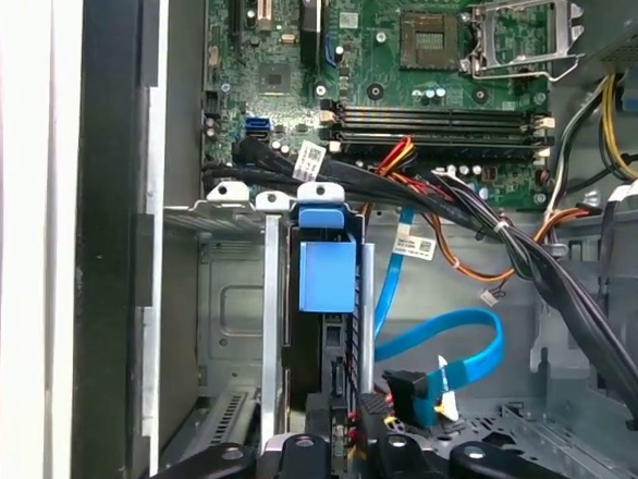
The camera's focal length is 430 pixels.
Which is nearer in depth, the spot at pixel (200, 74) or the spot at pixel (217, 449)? the spot at pixel (217, 449)
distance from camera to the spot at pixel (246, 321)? 312 mm
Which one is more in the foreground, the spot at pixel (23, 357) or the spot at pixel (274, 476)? the spot at pixel (274, 476)
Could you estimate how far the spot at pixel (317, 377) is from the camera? 166 mm
